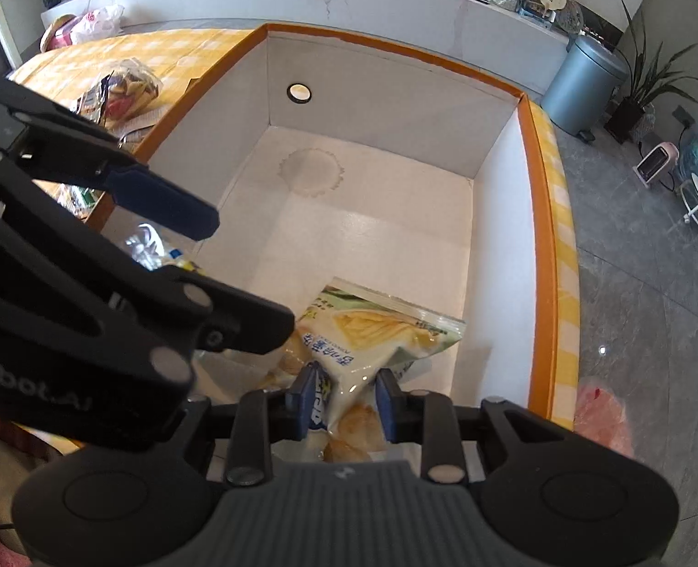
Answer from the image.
The camera sees point (430, 118) at a depth of 0.260 m.
Along the optical axis, point (180, 29) lies beyond point (440, 201) by 0.128 m.
The estimated distance from point (514, 153) to point (430, 118) is 0.079 m.
